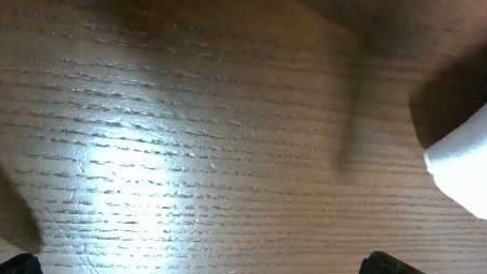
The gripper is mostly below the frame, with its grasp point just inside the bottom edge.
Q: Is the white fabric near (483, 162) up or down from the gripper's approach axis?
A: up
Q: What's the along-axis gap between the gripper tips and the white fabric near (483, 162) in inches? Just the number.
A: 0.7
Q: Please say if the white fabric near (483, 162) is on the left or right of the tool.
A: right
